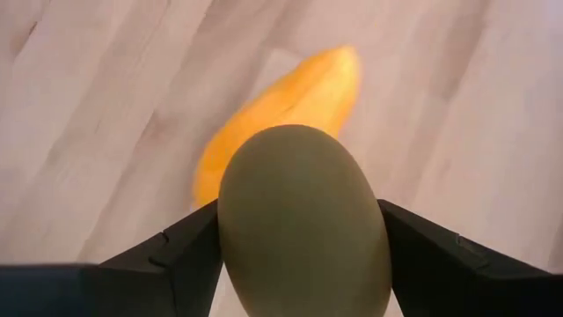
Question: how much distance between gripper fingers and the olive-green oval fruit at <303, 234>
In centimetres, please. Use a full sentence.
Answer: The gap between the jaw tips and the olive-green oval fruit at <303, 234> is about 3.0 cm.

